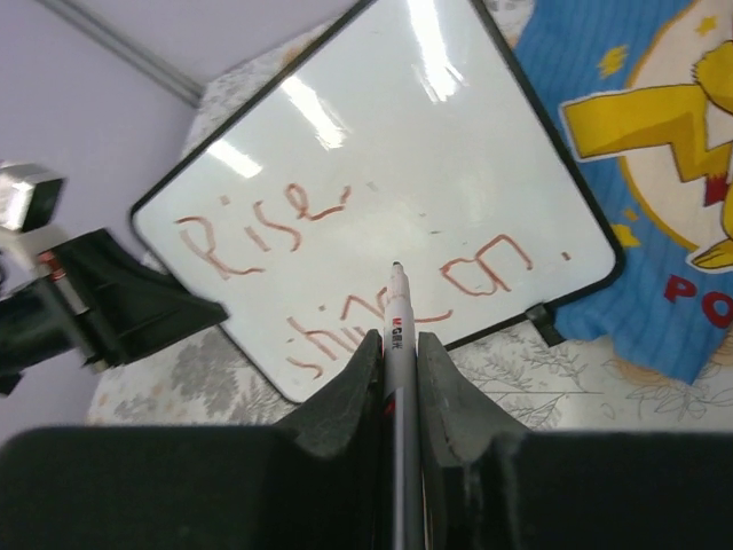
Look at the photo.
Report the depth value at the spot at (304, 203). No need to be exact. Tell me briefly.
It's about 33 cm away.
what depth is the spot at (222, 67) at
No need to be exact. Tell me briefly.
Its depth is about 87 cm.
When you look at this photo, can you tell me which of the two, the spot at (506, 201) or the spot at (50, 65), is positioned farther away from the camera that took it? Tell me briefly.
The spot at (50, 65), it's more distant.
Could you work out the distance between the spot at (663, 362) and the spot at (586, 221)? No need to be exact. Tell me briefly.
~9 cm
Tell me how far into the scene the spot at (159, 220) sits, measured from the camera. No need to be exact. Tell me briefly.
It's roughly 37 cm from the lens.
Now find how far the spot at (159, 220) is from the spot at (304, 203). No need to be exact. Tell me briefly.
Around 12 cm, point to point.
